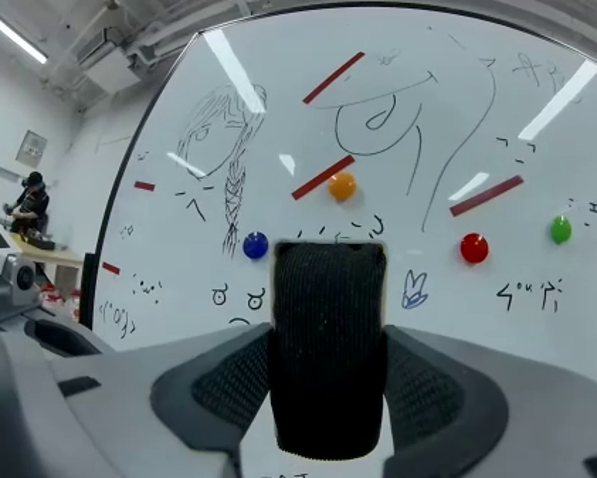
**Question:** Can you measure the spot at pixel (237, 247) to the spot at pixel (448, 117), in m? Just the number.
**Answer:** 0.300

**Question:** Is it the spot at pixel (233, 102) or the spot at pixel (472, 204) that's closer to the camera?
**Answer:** spot at pixel (472, 204)

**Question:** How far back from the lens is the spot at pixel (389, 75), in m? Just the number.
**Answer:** 0.228

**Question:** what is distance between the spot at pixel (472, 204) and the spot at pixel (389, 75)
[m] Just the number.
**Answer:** 0.207

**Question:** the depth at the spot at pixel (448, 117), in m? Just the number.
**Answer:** 0.196

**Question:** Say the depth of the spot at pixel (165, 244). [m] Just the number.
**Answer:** 0.282

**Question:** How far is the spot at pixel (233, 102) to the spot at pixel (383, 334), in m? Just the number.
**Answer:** 0.358

